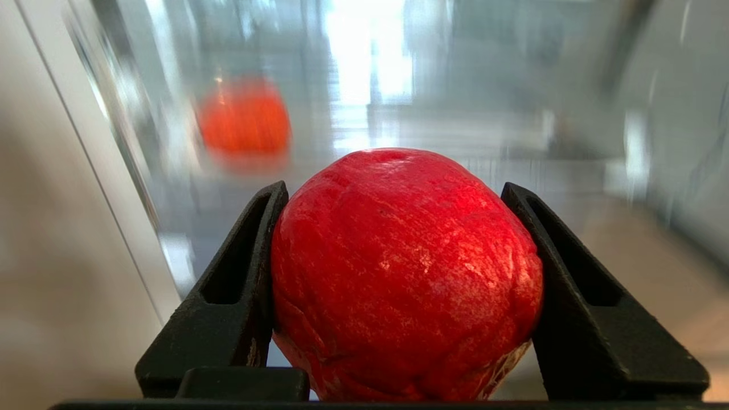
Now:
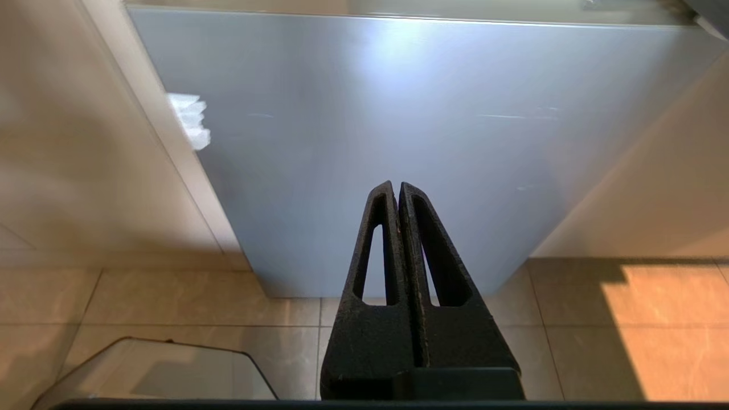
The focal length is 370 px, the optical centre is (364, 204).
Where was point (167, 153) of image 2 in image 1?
[149, 288]
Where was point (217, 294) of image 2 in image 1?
out of view
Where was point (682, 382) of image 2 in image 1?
out of view
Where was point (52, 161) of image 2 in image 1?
[29, 305]
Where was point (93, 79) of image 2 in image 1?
[89, 227]
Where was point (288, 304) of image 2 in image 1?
out of view
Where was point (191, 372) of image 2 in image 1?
out of view
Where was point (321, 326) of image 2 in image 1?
out of view
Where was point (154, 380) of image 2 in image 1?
out of view
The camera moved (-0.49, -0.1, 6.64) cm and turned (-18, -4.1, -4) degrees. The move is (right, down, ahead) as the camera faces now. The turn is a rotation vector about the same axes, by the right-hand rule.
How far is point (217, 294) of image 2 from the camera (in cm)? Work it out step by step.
Match in image 1: out of view, so can't triangulate
Depth ~ 105.7 cm
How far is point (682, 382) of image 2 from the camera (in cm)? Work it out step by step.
Match in image 1: out of view, so can't triangulate
Depth ~ 90.1 cm
